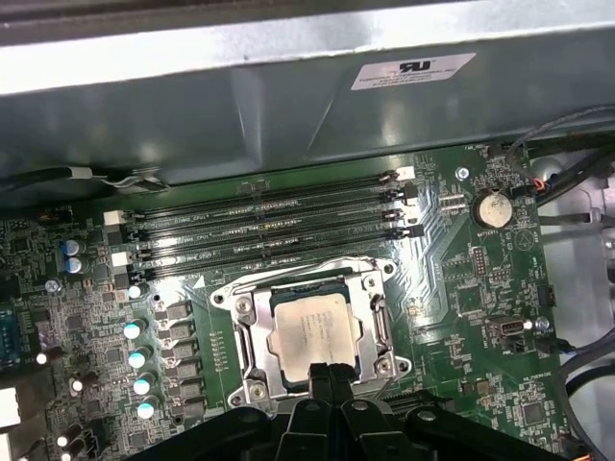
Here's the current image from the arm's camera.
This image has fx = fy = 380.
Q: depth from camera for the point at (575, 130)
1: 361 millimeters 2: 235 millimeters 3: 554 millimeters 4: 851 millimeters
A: 2: 235 millimeters
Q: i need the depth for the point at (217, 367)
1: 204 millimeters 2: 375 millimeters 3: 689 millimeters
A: 1: 204 millimeters
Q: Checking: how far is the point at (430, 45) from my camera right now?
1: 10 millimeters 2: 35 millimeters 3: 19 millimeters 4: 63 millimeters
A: 4: 63 millimeters
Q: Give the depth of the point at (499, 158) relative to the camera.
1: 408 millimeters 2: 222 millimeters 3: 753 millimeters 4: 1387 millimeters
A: 2: 222 millimeters
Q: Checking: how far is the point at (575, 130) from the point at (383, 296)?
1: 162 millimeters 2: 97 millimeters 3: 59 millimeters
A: 1: 162 millimeters
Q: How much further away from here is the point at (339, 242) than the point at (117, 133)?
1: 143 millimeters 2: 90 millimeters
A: 2: 90 millimeters
